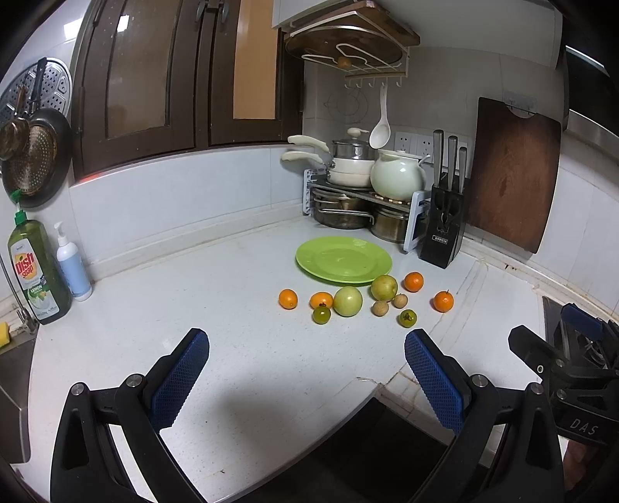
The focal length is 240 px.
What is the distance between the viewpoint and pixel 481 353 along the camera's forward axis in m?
0.293

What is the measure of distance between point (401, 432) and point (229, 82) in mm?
888

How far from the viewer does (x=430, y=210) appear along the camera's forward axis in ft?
1.733

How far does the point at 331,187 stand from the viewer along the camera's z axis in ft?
2.282

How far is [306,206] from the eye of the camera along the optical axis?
2.690ft

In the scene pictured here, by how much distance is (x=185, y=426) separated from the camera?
7.94 inches

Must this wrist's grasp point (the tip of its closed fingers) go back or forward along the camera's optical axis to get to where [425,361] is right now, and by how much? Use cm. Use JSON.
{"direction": "back", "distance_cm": 4.7}

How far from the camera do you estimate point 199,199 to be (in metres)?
0.586

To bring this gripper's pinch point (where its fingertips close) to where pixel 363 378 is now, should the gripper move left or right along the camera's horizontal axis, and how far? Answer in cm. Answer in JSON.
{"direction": "right", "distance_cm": 7.4}

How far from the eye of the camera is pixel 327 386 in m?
0.271

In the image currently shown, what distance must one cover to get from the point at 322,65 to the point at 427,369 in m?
0.909

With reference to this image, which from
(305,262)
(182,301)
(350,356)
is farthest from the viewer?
(305,262)

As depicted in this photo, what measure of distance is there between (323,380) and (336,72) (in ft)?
2.879

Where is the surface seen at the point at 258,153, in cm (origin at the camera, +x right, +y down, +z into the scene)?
(-14.5, -32.4, 64.9)

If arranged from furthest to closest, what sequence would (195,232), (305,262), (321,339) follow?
1. (195,232)
2. (305,262)
3. (321,339)

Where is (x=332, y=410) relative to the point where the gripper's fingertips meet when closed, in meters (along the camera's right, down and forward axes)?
(0.030, 0.139, 0.109)

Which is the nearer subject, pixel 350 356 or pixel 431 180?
pixel 350 356

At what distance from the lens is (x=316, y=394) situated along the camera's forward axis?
0.855 feet

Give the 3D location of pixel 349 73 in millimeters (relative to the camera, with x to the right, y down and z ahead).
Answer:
(142, -640, 609)

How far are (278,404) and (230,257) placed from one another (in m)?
0.395

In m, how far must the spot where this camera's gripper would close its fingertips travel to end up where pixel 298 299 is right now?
0.300

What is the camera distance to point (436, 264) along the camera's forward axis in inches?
21.70

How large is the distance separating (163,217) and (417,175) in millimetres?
663

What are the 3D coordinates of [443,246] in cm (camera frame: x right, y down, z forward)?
(34.0, -4.1, 52.6)

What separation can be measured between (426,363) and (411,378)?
24.1cm

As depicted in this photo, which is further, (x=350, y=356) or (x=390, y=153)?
(x=390, y=153)
